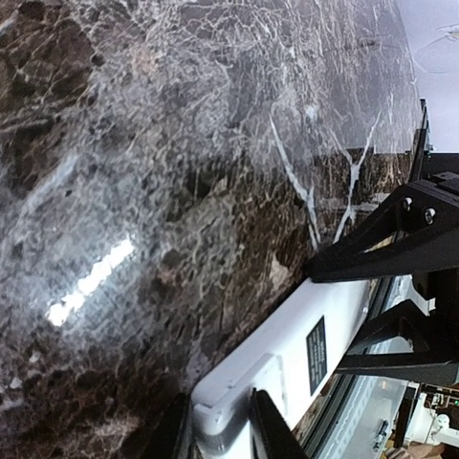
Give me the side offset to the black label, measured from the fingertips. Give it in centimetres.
right by 3.9 cm

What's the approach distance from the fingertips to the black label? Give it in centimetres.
about 3.5 cm

